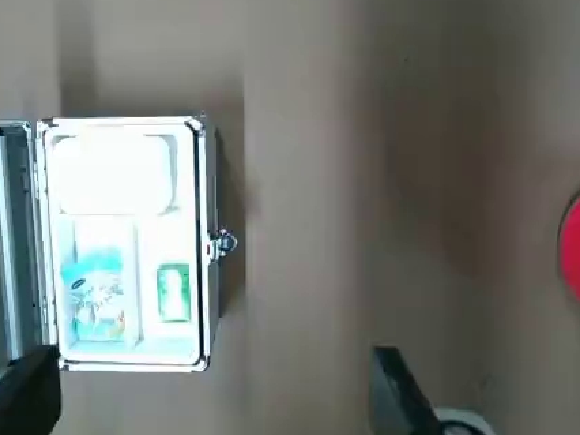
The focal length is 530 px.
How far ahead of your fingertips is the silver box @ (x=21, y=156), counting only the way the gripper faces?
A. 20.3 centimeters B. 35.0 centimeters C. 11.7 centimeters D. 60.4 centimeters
B
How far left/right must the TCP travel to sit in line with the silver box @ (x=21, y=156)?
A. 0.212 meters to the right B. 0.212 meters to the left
B
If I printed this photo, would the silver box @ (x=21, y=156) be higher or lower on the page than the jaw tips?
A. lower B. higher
B
